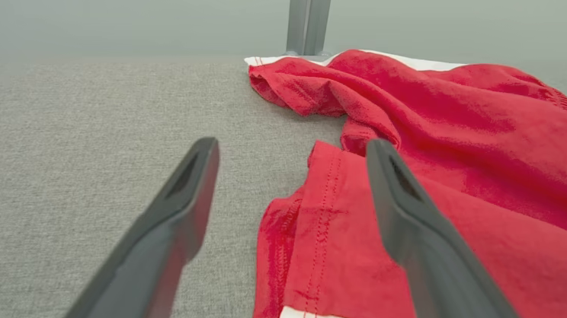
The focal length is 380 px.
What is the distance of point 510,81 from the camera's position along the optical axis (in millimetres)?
310

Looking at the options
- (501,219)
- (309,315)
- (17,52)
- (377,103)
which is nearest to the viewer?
(309,315)

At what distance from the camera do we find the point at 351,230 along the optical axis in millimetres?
201

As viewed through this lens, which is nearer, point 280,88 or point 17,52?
point 280,88

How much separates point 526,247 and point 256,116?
20.2 cm

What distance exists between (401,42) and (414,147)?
56.3cm

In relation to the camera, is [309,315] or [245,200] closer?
[309,315]

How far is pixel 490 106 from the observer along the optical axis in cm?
24.3

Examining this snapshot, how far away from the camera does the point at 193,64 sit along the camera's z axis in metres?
0.385

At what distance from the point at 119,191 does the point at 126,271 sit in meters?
0.185

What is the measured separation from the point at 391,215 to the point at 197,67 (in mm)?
334

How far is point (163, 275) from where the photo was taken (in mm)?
70

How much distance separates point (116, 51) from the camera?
0.668 m

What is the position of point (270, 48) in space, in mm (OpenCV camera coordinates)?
(-24, -218, 711)

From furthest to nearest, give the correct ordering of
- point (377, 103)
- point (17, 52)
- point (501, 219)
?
point (17, 52)
point (377, 103)
point (501, 219)

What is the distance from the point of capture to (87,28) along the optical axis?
634 mm

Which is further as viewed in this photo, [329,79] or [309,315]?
[329,79]

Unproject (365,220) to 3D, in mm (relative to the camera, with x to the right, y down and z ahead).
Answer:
(44, 33, 204)

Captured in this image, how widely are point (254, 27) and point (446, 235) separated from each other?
66.8cm

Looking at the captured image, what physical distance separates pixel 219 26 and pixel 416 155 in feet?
1.713

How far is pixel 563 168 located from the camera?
213 millimetres

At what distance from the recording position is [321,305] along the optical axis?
17.8 cm

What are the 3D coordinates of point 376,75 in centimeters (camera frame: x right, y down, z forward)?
(7.9, -7.2, 31.2)
